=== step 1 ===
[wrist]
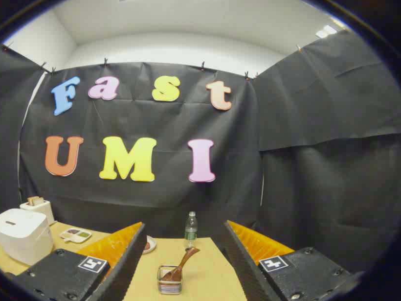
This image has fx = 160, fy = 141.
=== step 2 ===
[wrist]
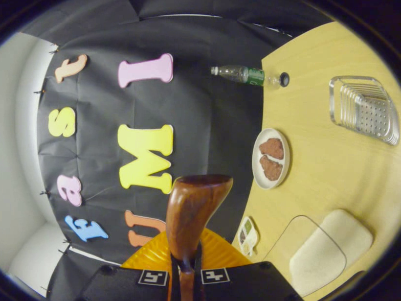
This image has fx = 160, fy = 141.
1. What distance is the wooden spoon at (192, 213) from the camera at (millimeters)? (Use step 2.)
approximately 77 millimeters
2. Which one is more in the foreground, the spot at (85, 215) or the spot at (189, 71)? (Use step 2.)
the spot at (189, 71)
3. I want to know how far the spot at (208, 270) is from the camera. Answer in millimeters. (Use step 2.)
approximately 65 millimeters
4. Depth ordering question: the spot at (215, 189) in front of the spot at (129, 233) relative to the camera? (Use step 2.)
yes
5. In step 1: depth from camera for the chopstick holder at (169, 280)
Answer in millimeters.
approximately 296 millimeters
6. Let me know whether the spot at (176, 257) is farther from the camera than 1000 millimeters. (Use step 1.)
no
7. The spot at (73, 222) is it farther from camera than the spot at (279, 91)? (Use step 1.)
no
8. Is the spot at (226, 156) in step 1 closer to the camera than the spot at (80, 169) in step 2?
no
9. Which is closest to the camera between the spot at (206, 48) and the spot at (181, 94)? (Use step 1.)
the spot at (181, 94)
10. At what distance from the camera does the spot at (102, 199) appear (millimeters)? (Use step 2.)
approximately 744 millimeters
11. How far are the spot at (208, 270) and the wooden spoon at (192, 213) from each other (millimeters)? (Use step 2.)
approximately 42 millimeters
